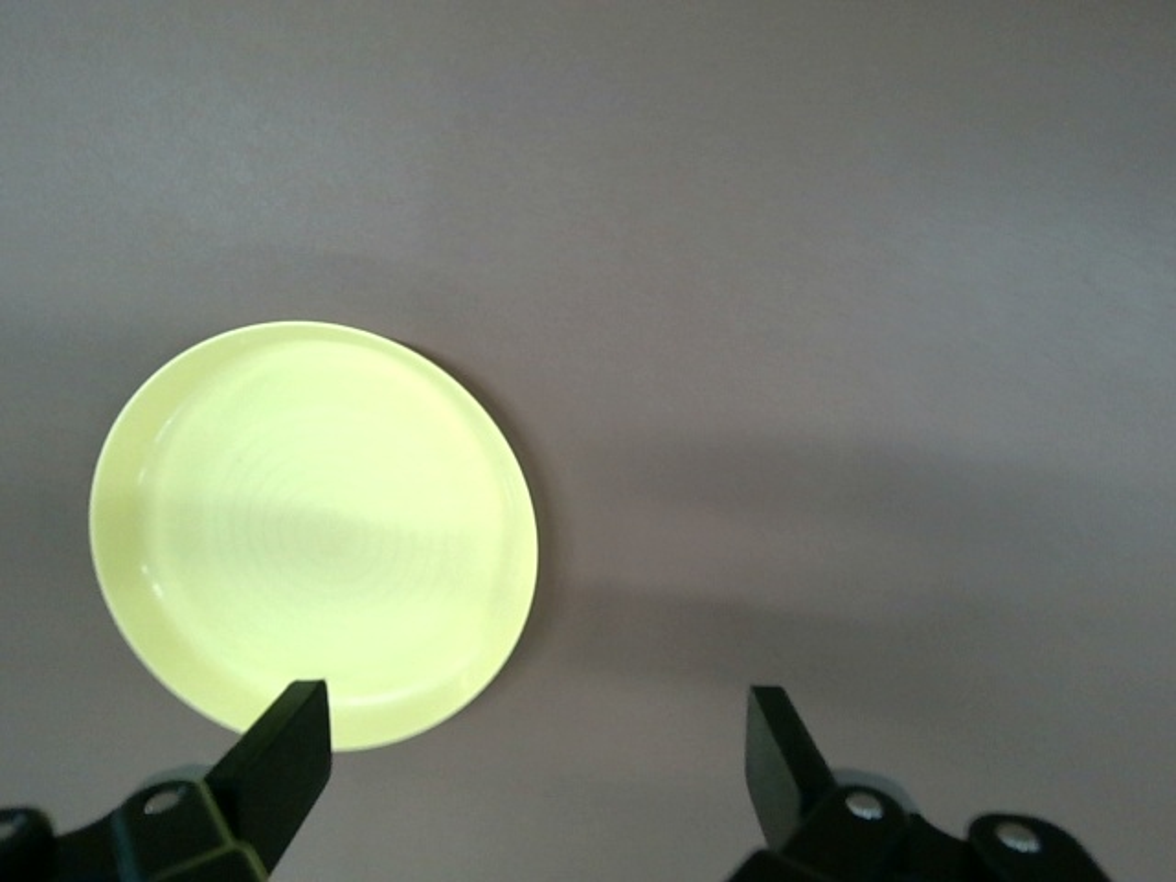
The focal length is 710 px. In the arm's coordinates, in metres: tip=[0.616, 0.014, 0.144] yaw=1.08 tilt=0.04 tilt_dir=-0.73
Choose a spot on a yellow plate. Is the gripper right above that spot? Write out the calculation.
Yellow plate: pixel (313, 513)
Going straight down, the gripper lands at: (567, 527)
Error right in the picture ≈ -0.110 m
Error up in the picture ≈ 0.008 m
Picture right, in the arm's axes = (cos(yaw), sin(yaw)) = (cos(1.08), sin(1.08)) = (0.471, 0.882)
Picture up, in the arm's axes = (-sin(yaw), cos(yaw)) = (-0.882, 0.471)
Move = error right × picture right + error up × picture up = -0.110 × (0.471, 0.882) + 0.008 × (-0.882, 0.471) = (-0.059, -0.093) m
Target = tip + move = (0.616, 0.014) + (-0.059, -0.093) = (0.557, -0.079) m
Distance to move = √((-0.059)² + (-0.093)²) = 0.110 m
Lined up (within 0.02 m)? 0.110 ≥ 0.02, so no
